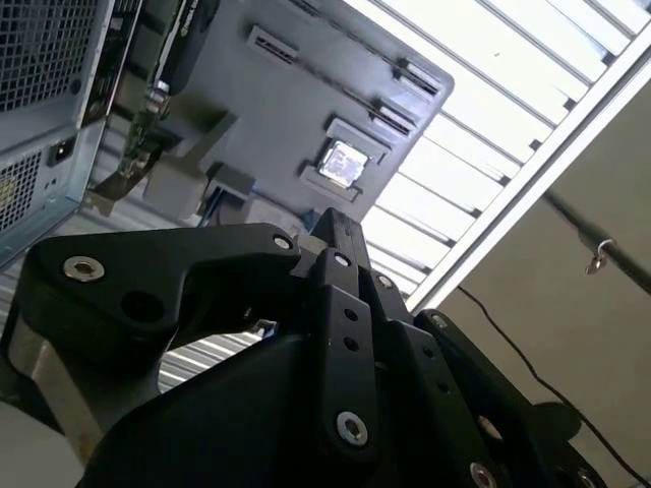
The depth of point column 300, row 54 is 31.1 centimetres.
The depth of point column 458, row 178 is 37.2 centimetres.
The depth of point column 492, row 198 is 38.3 centimetres.
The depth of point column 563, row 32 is 30.9 centimetres.
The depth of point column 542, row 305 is 146.5 centimetres.
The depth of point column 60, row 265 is 6.8 centimetres.
